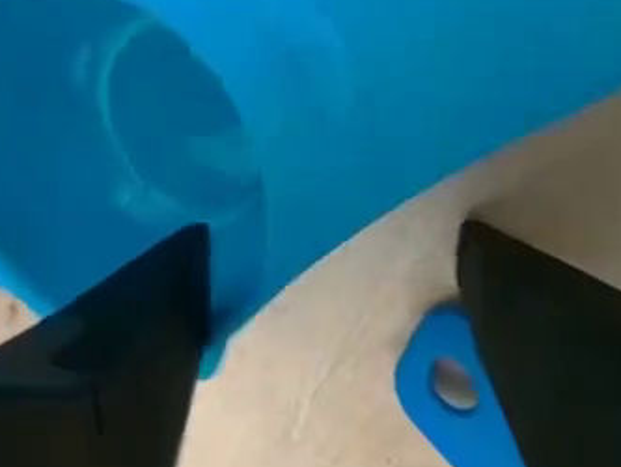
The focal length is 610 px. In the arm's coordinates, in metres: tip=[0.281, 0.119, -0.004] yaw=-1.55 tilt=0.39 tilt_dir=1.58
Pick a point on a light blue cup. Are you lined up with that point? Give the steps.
Light blue cup: pixel (241, 79)
Going straight down, the gripper lands at: (345, 254)
Gap right in the picture ≈ -0.002 m
Gap up in the picture ≈ 0.040 m
Picture right, in the arm's axes = (cos(yaw), sin(yaw)) = (cos(-1.55), sin(-1.55)) = (0.021, -1.000)
Picture up, in the arm's axes = (-sin(yaw), cos(yaw)) = (1.000, 0.021)
Move = gap right · picture right + gap up · picture up = -0.002 · (0.021, -1.000) + 0.040 · (1.000, 0.021) = (0.040, 0.003) m
New position = tip + move = (0.281, 0.119) + (0.040, 0.003) = (0.321, 0.122) m
Length of the move = √(0.040² + 0.003²) = 0.040 m
Lined up (within 0.02 m)? 0.040 ≥ 0.02, so no
